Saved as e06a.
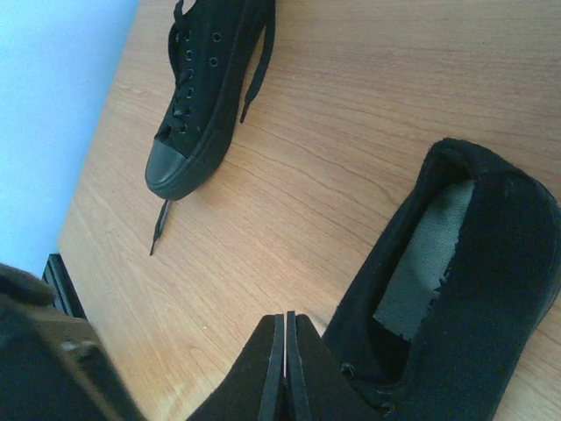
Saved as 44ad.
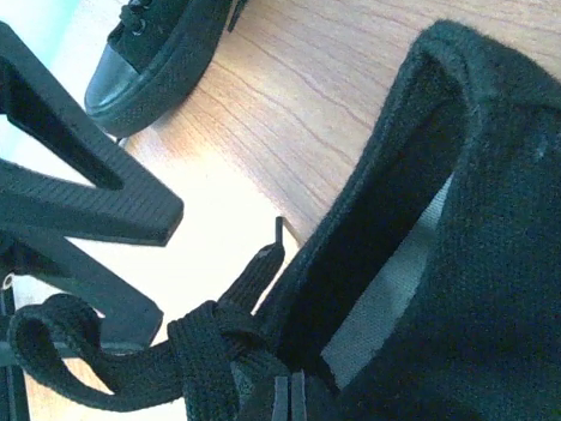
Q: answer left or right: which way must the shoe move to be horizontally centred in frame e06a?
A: left
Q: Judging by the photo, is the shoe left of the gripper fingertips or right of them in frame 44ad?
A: left
